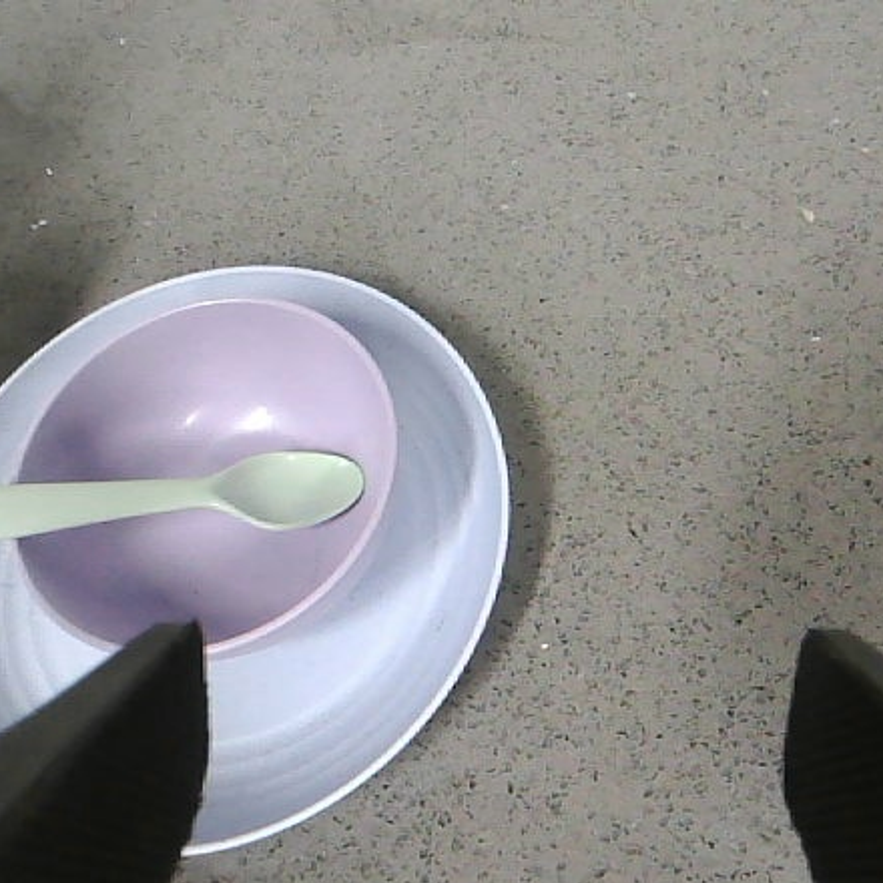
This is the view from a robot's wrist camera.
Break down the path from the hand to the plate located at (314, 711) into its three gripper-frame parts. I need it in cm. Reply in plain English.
Estimate: 6.6 centimetres to the left, 13.8 centimetres down and 18.9 centimetres forward.

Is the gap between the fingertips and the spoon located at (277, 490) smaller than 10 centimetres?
Nope

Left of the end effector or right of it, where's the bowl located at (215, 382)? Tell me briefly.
For the bowl located at (215, 382), it's left.

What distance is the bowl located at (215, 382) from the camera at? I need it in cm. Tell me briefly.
Its depth is about 40.2 centimetres.

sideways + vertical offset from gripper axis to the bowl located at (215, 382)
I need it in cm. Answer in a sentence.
It's 11.6 centimetres to the left and 4.8 centimetres down in the gripper's frame.

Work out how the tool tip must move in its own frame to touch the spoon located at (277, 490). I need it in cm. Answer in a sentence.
Move the gripper 8.5 centimetres to the left, 7.8 centimetres down and 24.3 centimetres forward.

